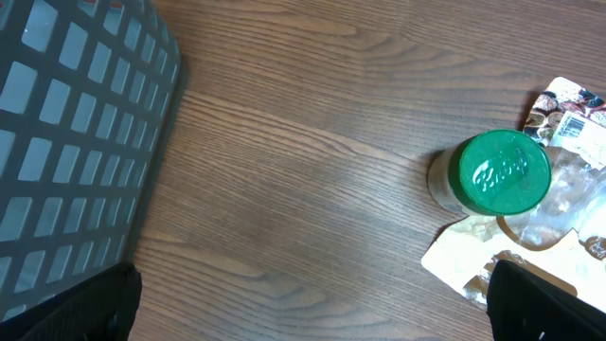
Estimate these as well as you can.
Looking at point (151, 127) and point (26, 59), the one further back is point (151, 127).
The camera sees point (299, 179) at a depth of 328 millimetres.
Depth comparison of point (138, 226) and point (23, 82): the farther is point (138, 226).
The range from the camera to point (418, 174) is 315 millimetres.
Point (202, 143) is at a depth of 344 millimetres.
